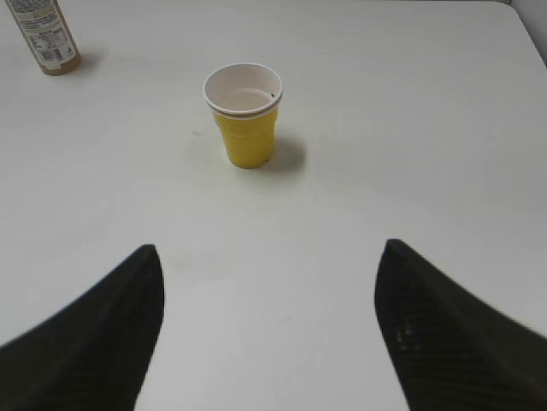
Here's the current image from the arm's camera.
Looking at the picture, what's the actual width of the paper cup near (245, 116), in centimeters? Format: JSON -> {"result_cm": 5.8}
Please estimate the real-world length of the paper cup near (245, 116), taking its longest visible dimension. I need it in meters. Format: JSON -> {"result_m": 0.096}
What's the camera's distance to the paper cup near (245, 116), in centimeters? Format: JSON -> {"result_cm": 35.0}
